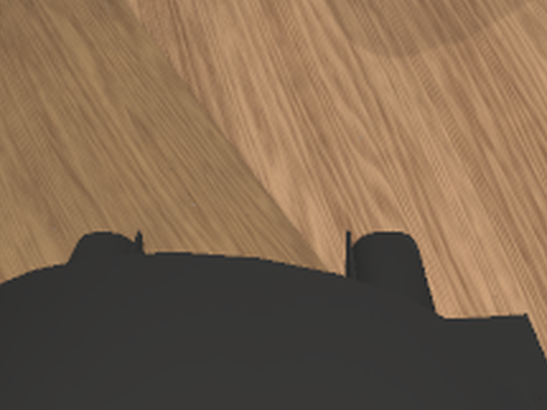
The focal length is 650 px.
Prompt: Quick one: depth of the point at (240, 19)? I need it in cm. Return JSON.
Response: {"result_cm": 30.5}

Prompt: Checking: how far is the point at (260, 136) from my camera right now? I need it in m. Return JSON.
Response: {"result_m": 0.284}

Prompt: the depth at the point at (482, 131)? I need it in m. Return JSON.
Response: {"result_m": 0.265}

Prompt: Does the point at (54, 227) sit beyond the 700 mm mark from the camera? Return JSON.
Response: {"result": false}

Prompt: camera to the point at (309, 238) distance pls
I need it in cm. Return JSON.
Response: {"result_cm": 26.6}

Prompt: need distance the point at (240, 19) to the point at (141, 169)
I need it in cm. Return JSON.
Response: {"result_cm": 8.7}

